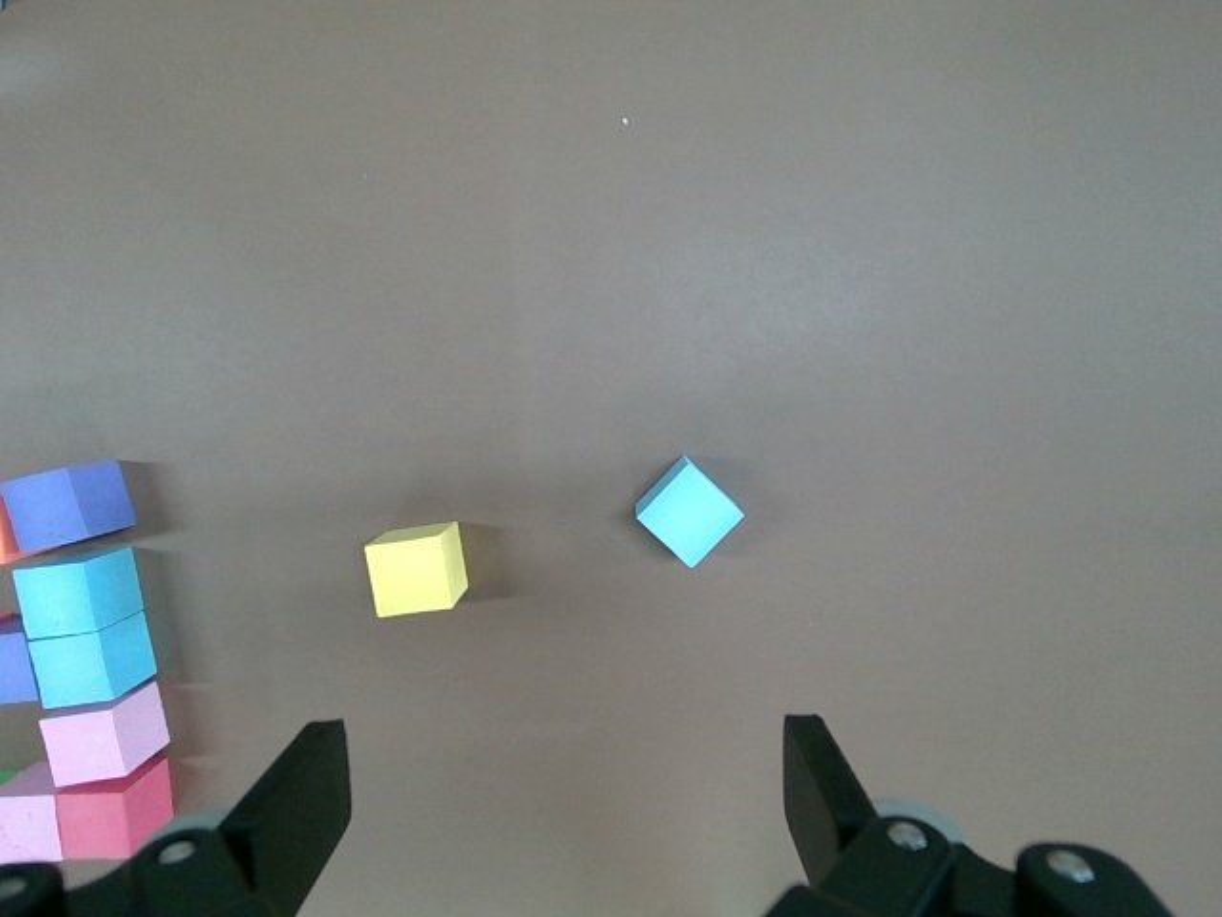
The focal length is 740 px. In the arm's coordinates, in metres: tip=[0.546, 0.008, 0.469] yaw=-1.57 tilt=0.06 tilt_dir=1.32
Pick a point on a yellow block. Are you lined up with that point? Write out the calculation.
Yellow block: at (417, 568)
Going straight down, the gripper lands at: (629, 475)
Error right in the picture ≈ -0.168 m
Error up in the picture ≈ -0.066 m
Picture right, in the arm's axes = (cos(yaw), sin(yaw)) = (cos(-1.57), sin(-1.57)) = (0.001, -1.000)
Picture up, in the arm's axes = (-sin(yaw), cos(yaw)) = (1.000, 0.001)
Move = error right · picture right + error up · picture up = -0.168 · (0.001, -1.000) + (-0.066) · (1.000, 0.001) = (-0.066, 0.168) m
Target = tip + move = (0.546, 0.008) + (-0.066, 0.168) = (0.480, 0.176) m
Length of the move = √((-0.066)² + 0.168²) = 0.180 m
Lined up (within 0.02 m)? 0.180 ≥ 0.02, so no
